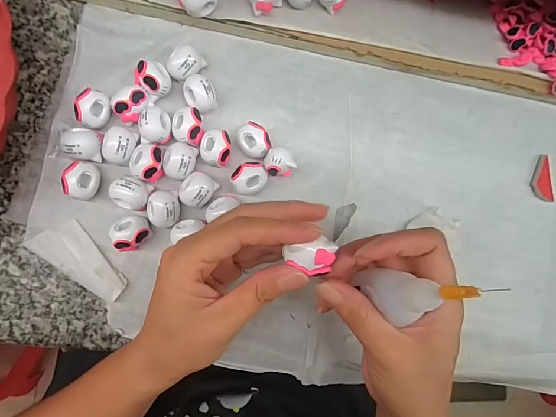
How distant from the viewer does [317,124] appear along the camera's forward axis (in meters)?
0.26

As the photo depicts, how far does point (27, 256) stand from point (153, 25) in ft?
0.62

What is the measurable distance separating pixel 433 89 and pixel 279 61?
127 mm

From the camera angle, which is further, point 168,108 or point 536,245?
point 536,245

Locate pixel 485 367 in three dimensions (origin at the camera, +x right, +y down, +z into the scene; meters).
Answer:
(0.162, 0.125, 0.272)

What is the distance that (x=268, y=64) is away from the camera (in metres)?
0.26

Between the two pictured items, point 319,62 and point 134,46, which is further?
point 319,62

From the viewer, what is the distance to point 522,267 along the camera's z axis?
0.930 feet

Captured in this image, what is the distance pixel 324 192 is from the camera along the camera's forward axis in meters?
0.26

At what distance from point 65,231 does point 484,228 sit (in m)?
0.32

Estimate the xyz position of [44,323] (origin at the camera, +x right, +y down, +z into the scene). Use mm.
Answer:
(-159, 78, 219)

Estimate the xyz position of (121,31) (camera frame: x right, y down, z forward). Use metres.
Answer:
(-0.115, -0.129, 0.239)

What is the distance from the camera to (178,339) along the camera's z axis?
0.546 feet

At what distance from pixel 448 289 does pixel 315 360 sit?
0.447 ft

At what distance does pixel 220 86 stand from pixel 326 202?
0.386ft

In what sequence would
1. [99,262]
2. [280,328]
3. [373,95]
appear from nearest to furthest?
1. [99,262]
2. [280,328]
3. [373,95]

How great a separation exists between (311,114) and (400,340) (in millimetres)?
169

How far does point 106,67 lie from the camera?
0.24 m

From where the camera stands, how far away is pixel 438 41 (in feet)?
0.89

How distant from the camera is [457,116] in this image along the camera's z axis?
11.22 inches

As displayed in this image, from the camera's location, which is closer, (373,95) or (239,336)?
(239,336)

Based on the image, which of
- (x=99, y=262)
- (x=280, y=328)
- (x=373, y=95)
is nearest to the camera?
(x=99, y=262)

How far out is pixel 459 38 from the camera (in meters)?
0.28
